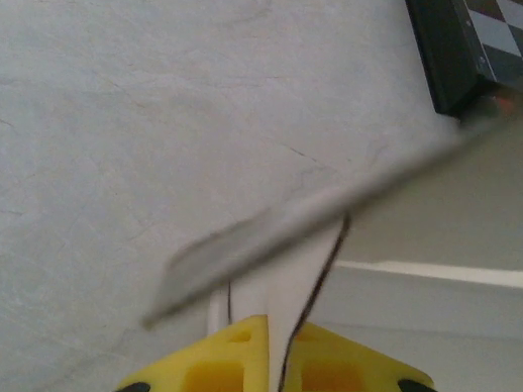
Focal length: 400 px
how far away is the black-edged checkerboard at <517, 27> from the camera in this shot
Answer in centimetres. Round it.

32

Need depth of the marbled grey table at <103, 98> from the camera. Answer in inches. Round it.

8

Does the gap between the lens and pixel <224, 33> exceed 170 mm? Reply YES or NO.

YES

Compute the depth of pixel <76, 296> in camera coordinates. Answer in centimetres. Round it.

16

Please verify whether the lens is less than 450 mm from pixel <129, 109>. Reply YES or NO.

YES

